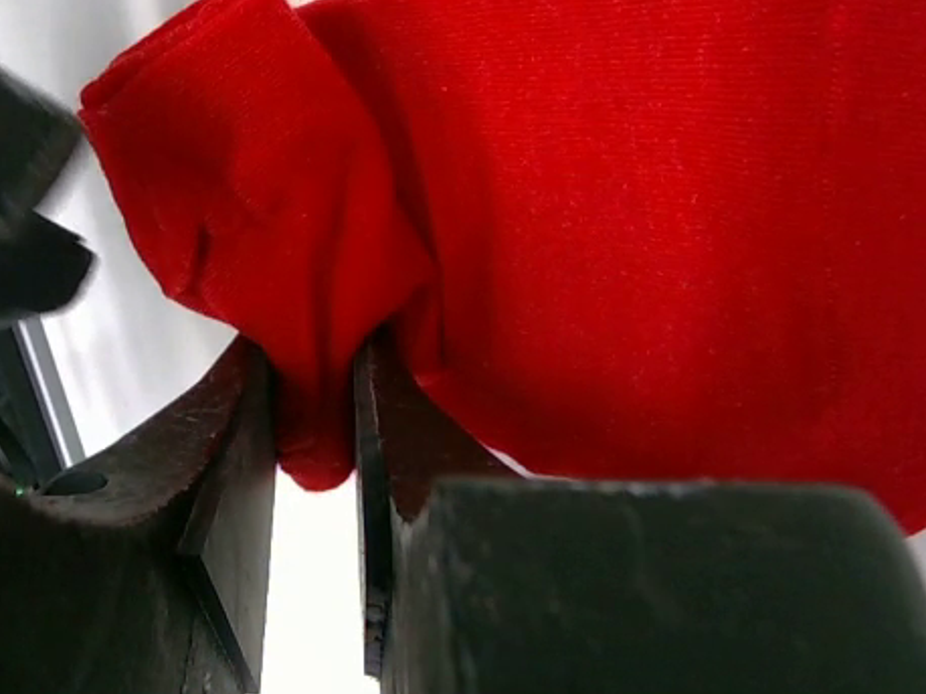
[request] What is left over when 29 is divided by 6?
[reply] The remainder is 5, because 6 times 4 is 24.
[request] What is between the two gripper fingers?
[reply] A pinched fold of red fabric.
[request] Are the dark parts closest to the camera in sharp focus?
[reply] No, they look blurry.
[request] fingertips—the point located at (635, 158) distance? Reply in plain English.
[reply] I'd put it at 7.0 centimetres.
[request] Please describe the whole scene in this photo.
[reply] A dark gripper is pinching a fold of red fabric between its fingers. The rest of the fabric spreads across the upper right, and a pale, bright surface shows behind it.
